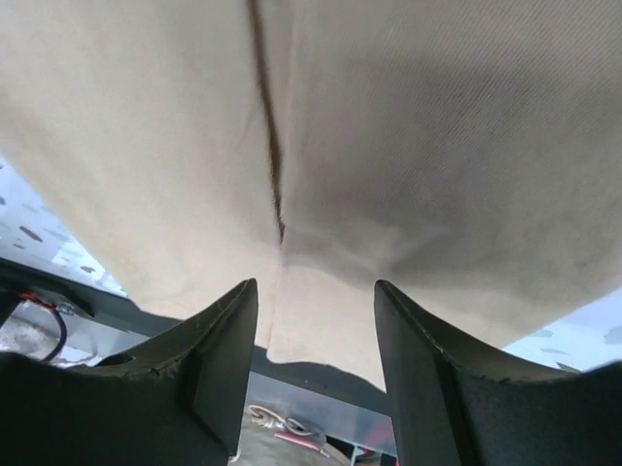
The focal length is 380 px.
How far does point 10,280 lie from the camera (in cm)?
36.4

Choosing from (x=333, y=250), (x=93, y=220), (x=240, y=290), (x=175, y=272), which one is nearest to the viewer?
(x=240, y=290)

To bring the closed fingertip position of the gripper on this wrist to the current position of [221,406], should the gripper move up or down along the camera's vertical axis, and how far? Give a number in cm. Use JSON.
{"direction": "down", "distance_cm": 2.3}

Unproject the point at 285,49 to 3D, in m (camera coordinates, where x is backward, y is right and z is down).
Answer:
(-0.084, -0.007, -0.042)

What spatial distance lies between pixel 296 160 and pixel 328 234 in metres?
0.03

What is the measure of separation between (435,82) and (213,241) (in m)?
0.12

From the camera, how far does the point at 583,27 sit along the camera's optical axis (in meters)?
0.07

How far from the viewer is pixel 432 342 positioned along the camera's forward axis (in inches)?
3.26

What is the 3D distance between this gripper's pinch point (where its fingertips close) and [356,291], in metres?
0.03

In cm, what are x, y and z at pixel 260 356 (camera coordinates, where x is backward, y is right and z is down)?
(-35.7, -5.4, 11.0)

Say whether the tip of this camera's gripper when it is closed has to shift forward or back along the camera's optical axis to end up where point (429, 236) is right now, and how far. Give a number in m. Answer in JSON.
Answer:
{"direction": "back", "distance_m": 0.028}

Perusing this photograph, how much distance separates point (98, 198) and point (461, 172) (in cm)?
15.1

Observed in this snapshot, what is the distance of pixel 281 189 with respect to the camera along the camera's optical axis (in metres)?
0.12

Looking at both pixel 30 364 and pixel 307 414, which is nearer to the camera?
pixel 30 364

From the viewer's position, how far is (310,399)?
45.9 cm

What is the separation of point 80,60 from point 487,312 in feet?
0.54

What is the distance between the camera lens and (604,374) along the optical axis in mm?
34

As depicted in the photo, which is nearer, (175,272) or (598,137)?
(598,137)

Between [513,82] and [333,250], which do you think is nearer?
[513,82]

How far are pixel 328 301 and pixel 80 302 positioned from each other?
12.52 inches

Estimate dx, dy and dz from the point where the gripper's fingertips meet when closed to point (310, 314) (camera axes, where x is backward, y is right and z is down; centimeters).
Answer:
(-5.7, -0.3, 2.3)

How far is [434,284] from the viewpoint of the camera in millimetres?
146

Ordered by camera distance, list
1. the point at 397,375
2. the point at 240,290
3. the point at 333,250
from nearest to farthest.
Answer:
the point at 397,375, the point at 240,290, the point at 333,250

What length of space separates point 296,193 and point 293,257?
0.142ft

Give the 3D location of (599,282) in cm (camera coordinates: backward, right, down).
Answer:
(-12.4, 9.2, 1.4)

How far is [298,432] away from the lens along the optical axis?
657 millimetres

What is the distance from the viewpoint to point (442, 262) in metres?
0.13
